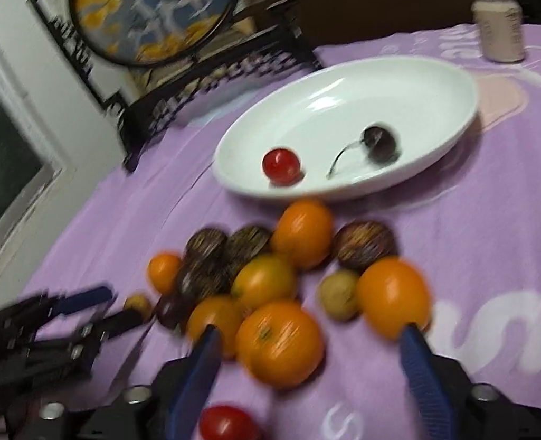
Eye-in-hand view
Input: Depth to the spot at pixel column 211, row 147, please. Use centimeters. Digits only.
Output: 44.0
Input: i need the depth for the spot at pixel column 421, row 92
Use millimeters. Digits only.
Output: 295
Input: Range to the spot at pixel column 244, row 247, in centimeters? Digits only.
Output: 21.2
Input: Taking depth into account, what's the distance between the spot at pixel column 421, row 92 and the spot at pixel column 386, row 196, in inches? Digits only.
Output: 6.2
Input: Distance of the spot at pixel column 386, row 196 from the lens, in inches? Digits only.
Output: 8.7
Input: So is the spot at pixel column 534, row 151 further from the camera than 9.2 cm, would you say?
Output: yep
